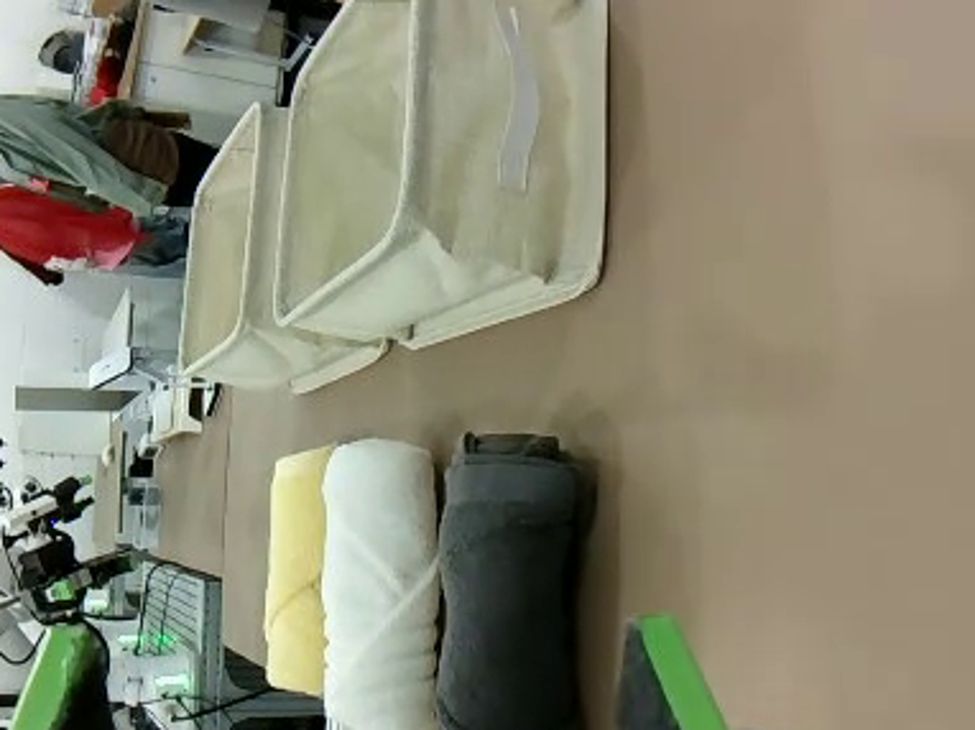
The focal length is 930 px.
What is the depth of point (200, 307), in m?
1.031
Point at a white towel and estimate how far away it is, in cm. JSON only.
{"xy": [381, 575], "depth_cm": 64.0}
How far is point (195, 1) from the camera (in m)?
2.360
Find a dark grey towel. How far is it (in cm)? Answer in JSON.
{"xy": [506, 692], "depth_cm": 47.0}
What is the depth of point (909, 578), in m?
0.312
